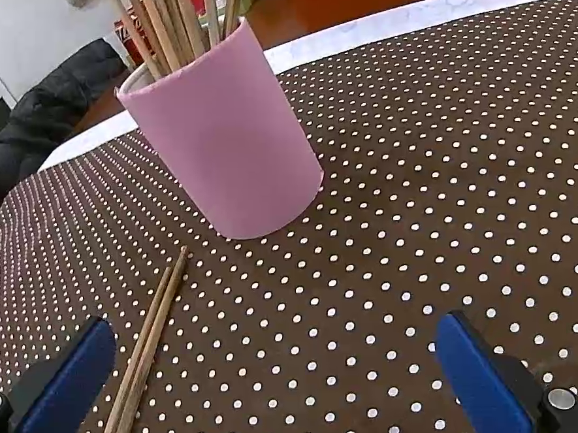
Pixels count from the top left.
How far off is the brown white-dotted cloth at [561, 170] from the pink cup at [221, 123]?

Approximately 18.0 cm

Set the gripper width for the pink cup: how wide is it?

Approximately 7.6 cm

